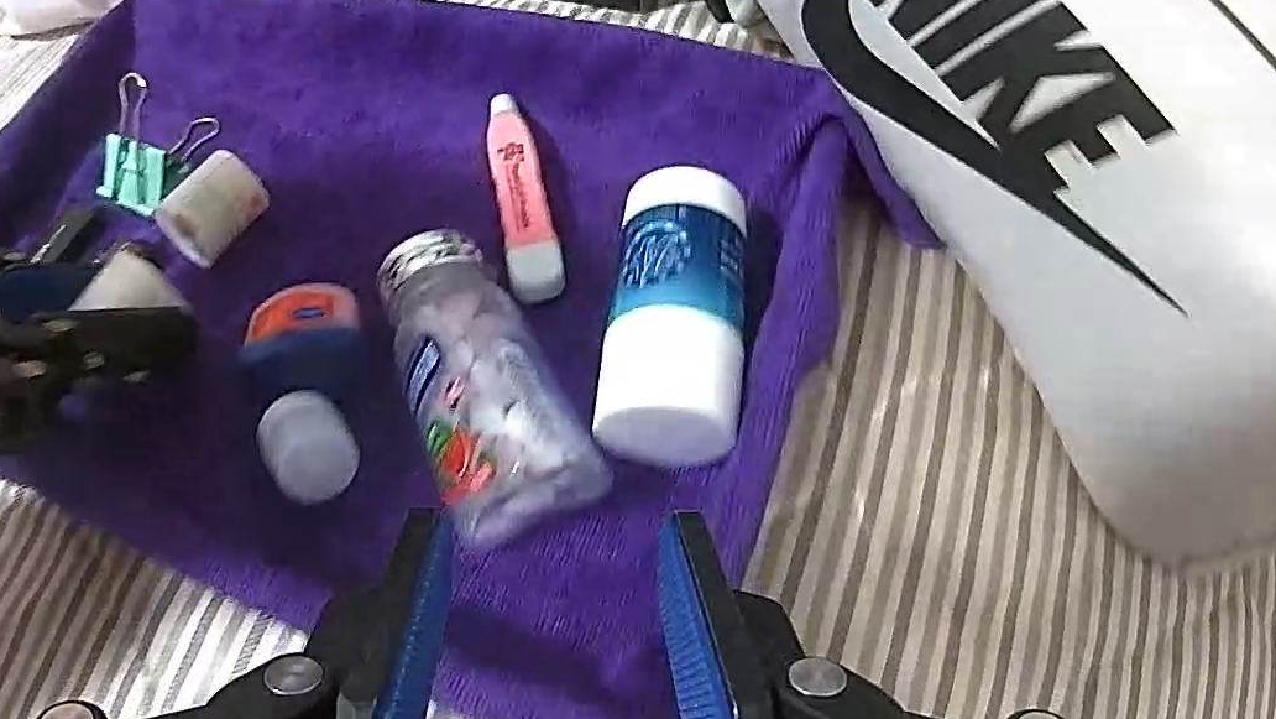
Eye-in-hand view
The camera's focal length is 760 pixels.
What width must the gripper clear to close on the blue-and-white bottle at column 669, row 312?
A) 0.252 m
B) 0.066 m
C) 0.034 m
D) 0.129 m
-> C) 0.034 m
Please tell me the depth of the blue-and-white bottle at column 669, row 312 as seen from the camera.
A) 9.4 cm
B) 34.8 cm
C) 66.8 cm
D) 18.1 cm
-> D) 18.1 cm
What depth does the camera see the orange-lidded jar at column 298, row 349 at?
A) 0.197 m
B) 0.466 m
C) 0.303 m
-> A) 0.197 m
